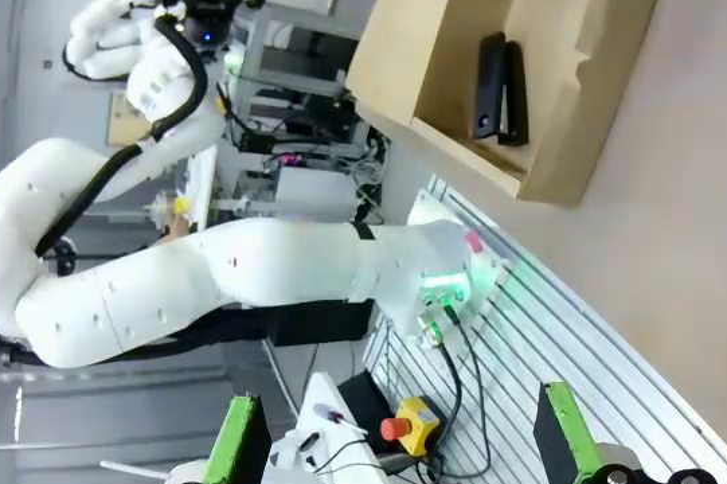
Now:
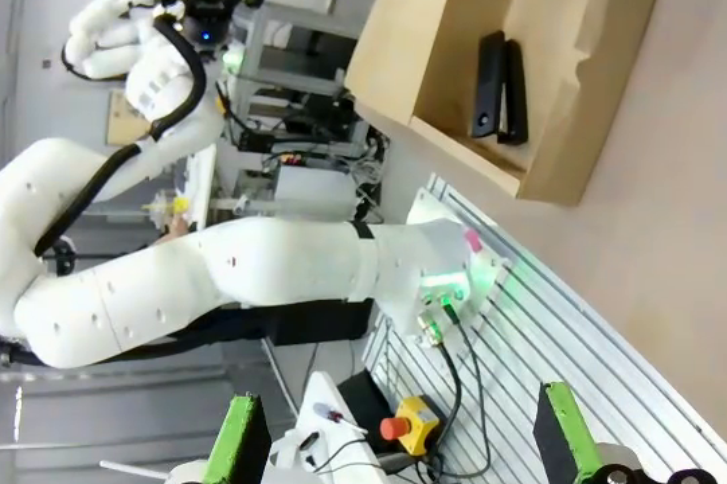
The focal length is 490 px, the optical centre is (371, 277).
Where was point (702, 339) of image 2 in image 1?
[686, 340]
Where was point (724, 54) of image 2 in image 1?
[726, 54]
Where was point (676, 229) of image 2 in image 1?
[664, 229]
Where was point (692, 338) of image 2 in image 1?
[676, 338]
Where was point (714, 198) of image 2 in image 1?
[706, 201]
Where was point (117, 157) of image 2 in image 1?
on the gripper
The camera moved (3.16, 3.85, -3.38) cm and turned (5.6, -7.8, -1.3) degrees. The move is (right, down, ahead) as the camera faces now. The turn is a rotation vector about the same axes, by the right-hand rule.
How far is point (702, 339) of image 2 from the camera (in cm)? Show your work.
Same point in image 1: (686, 340)
Lens distortion: too large to triangulate
Depth by eye ≈ 32.4 cm
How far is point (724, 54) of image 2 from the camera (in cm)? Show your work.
Same point in image 1: (726, 54)
Lens distortion: too large to triangulate
Depth by eye ≈ 28.5 cm
